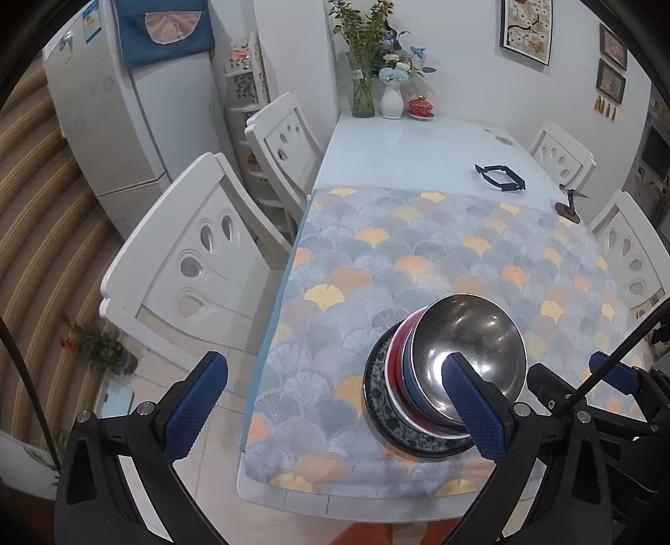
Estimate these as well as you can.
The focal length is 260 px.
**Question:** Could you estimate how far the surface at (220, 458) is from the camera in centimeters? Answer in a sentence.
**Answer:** The surface at (220, 458) sits about 78.3 centimeters away.

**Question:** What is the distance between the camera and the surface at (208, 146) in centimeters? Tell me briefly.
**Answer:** Approximately 91.6 centimeters.

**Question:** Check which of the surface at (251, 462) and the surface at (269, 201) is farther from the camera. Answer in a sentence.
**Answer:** The surface at (269, 201) sits farther back.

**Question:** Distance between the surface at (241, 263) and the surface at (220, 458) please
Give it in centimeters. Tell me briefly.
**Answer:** Estimated: 86.4 centimeters.

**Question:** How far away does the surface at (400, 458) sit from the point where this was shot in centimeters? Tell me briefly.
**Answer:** Looks like 22.6 centimeters.

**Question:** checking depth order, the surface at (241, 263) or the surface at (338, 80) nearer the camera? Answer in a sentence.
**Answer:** The surface at (241, 263) is closer.

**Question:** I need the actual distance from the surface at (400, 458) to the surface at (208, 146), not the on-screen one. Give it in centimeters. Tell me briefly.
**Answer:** Estimated: 120.3 centimeters.

